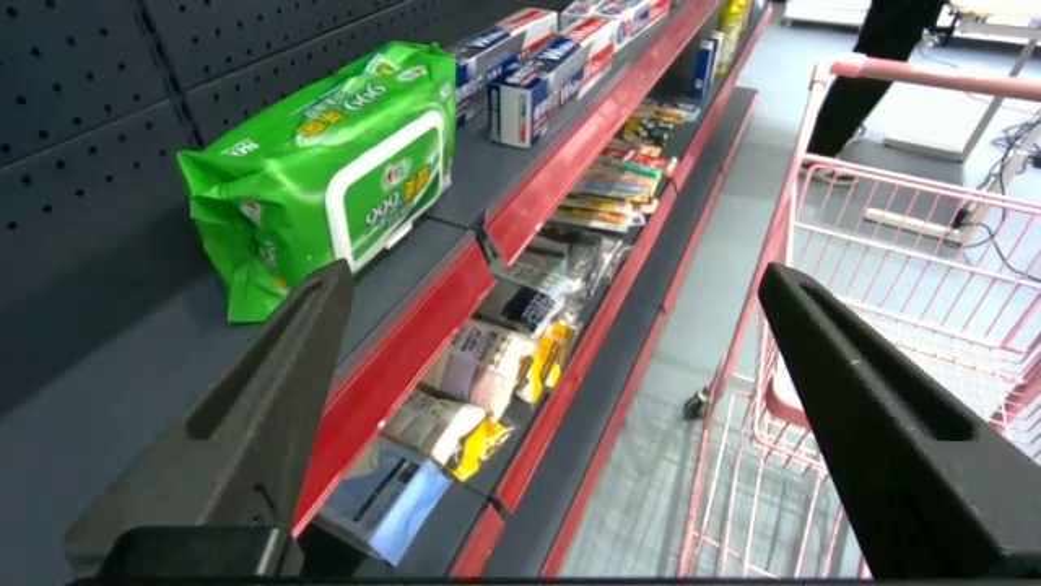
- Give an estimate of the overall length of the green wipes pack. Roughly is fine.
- 188 mm
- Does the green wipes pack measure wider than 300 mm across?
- no
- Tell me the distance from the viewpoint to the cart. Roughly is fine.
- 1687 mm
